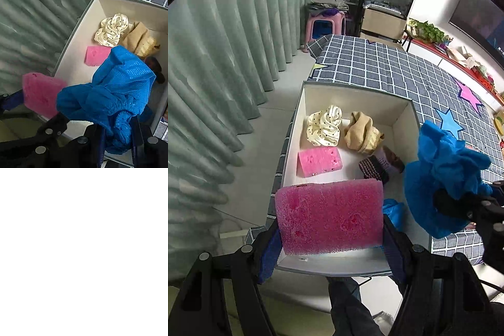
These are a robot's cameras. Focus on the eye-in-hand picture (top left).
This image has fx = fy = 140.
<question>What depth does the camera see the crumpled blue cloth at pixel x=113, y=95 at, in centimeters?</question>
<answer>9.5</answer>
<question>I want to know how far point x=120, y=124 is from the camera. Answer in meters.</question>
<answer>0.085</answer>
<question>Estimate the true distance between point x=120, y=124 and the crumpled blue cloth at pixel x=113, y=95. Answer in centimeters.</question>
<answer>2.1</answer>
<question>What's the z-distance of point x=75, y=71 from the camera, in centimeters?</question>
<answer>32.1</answer>
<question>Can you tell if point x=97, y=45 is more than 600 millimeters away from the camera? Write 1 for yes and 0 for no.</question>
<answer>0</answer>
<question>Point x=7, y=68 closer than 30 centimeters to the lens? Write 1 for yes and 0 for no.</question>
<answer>0</answer>
